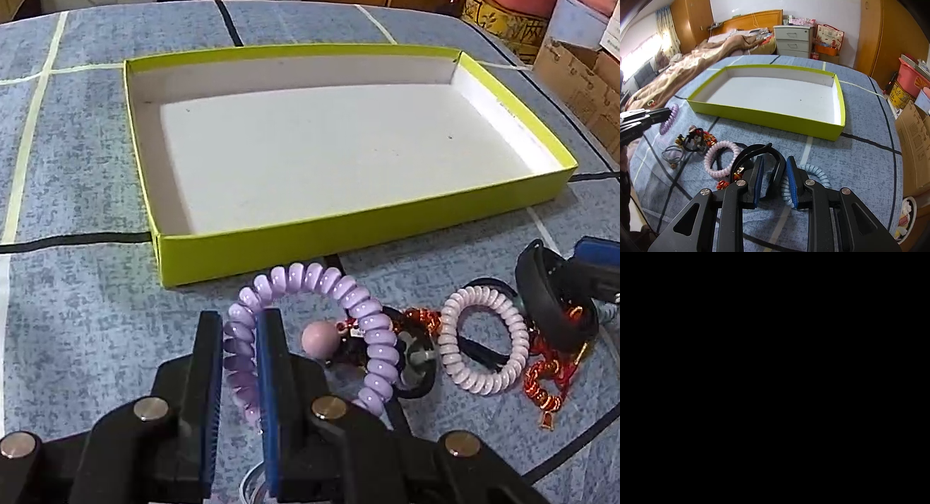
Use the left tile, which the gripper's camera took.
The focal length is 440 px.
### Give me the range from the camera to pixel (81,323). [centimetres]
About 16.3 cm.

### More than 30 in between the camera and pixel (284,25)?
No

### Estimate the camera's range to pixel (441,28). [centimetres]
The camera is 43.5 cm from pixel (441,28).

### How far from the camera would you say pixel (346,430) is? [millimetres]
Depth: 71 mm.

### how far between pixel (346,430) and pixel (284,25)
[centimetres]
Somewhere around 37.3 cm.

